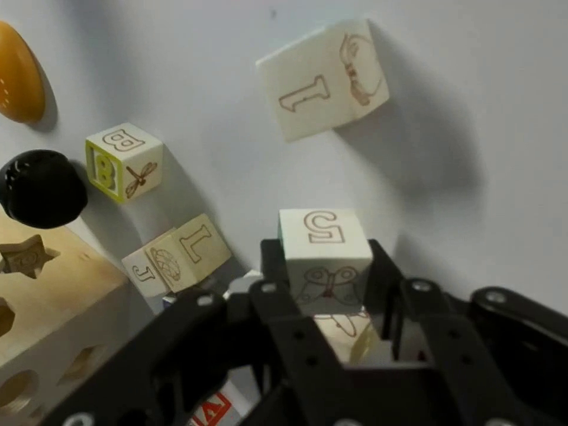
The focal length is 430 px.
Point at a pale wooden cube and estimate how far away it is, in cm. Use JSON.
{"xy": [326, 239], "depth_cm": 15.8}
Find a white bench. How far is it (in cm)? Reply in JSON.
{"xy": [531, 119], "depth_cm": 13.5}
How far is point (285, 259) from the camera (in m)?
0.149
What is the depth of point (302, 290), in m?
0.160
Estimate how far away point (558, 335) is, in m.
0.103
